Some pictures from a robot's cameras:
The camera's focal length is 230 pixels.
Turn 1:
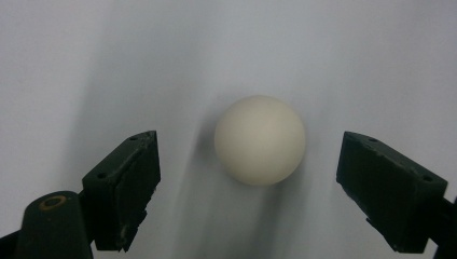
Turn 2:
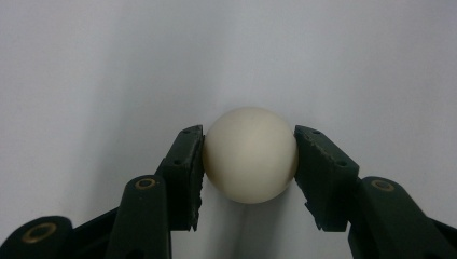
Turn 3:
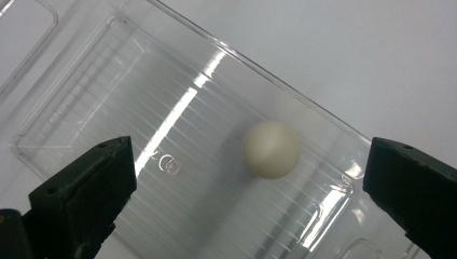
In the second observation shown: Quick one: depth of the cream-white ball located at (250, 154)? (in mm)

73

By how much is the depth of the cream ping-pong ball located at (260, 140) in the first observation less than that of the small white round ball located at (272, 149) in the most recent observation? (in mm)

62

